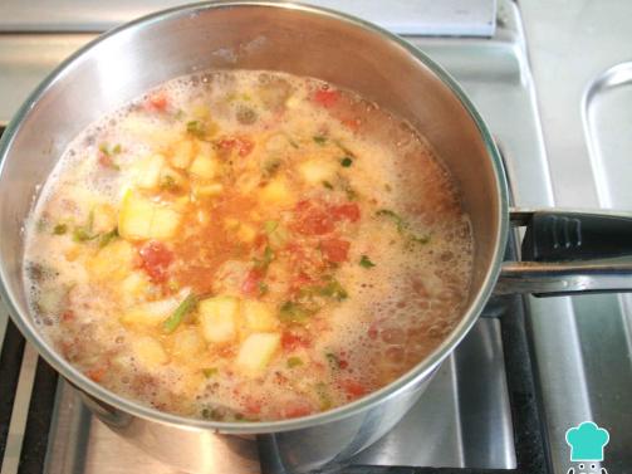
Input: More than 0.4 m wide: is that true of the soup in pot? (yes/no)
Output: no
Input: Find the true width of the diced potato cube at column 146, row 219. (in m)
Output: That'd be about 0.016 m.
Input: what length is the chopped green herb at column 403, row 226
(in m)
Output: About 0.024 m.
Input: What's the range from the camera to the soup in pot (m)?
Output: The camera is 0.466 m from the soup in pot.
